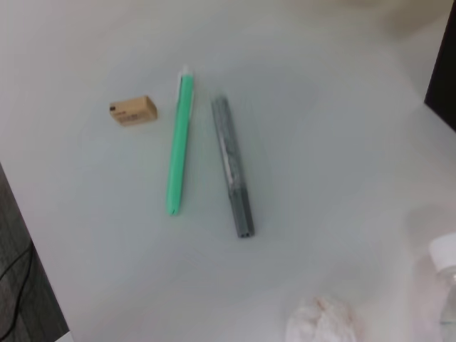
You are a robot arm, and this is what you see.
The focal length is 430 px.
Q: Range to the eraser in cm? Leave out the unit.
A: 34.2
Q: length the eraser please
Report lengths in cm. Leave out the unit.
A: 3.6
